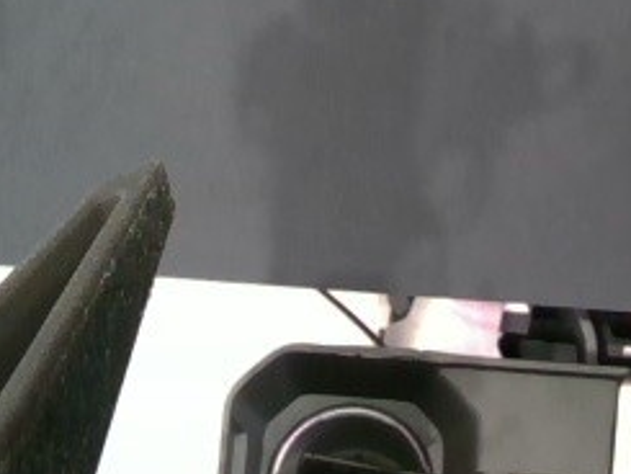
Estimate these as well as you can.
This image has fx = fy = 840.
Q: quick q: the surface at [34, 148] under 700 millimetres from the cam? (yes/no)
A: Yes.
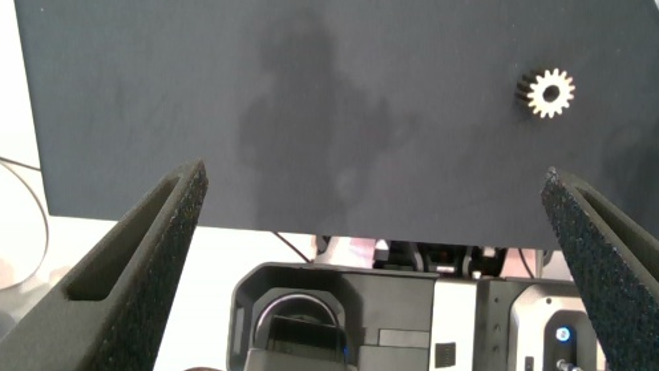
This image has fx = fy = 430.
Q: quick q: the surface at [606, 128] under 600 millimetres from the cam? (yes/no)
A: Yes.
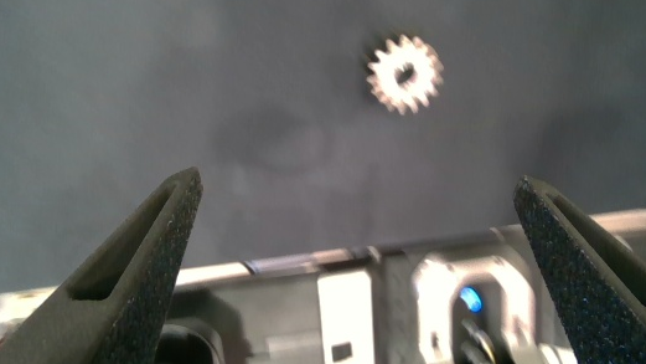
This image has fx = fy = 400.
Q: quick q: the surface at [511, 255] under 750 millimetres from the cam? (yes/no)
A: Yes.
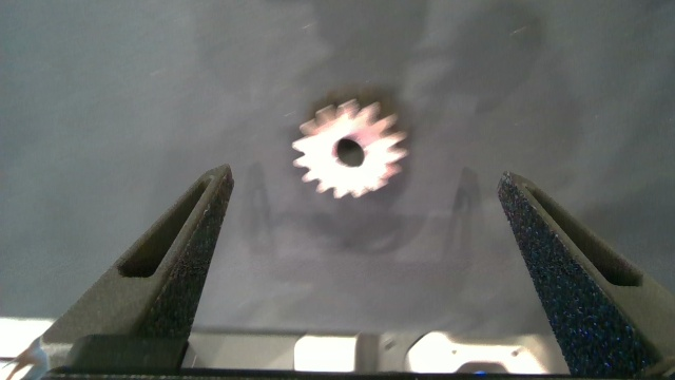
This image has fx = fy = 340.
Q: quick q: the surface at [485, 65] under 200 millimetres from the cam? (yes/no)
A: Yes.
